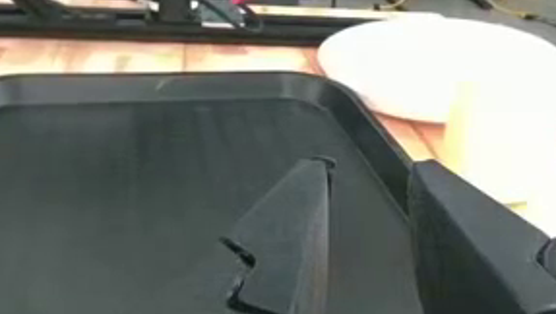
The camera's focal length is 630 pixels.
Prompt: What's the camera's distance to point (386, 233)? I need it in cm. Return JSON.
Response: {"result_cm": 42.1}

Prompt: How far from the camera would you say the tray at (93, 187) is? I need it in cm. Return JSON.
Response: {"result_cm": 44.9}

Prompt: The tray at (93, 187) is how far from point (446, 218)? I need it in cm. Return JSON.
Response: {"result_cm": 39.4}

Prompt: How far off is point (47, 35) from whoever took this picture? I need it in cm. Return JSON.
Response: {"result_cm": 71.5}

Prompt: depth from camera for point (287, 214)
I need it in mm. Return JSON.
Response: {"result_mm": 84}

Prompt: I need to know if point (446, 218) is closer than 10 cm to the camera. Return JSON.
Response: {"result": true}

